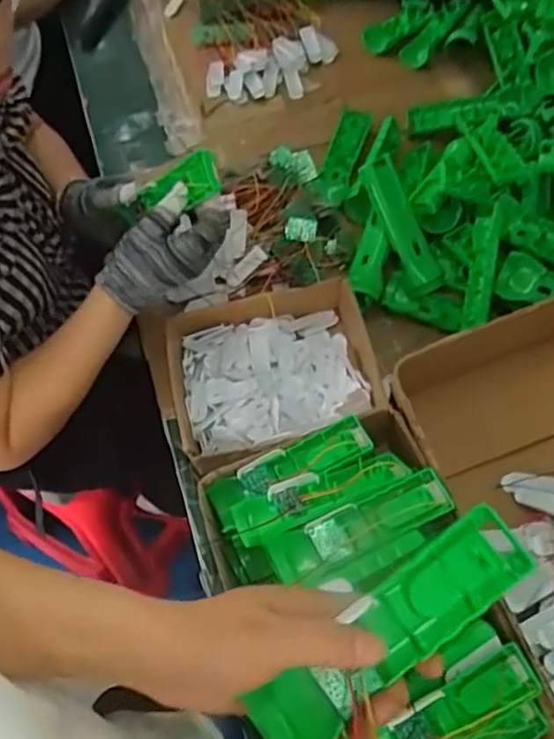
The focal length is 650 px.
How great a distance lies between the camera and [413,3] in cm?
110.6

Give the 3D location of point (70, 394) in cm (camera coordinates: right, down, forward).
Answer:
(-21.7, 2.7, 67.1)

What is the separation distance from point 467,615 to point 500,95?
83.9 centimetres

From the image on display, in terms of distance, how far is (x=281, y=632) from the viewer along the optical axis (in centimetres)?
29.5

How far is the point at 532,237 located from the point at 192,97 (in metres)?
0.55

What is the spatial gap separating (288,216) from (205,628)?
616 millimetres

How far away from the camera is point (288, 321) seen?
0.78 m

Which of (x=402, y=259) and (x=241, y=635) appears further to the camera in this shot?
(x=402, y=259)

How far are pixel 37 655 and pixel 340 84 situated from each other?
94.6cm

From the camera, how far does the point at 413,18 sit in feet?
3.65

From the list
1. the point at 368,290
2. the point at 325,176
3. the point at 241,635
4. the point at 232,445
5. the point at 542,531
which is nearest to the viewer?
the point at 241,635

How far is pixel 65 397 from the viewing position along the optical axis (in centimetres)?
67.0

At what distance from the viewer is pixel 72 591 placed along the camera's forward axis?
0.32m

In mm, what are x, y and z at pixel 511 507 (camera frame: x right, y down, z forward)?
(228, 135, 634)

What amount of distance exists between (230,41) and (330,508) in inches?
32.52

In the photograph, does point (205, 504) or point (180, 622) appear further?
point (205, 504)

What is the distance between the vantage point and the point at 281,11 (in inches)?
42.94

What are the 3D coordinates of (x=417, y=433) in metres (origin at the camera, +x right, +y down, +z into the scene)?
(0.131, 0.061, 0.609)

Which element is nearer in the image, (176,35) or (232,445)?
(232,445)

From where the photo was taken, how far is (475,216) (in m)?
0.83

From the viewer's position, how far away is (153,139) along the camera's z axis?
0.99 metres

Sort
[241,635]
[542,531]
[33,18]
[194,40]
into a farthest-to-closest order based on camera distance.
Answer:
[33,18]
[194,40]
[542,531]
[241,635]

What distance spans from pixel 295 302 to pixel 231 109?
389 millimetres
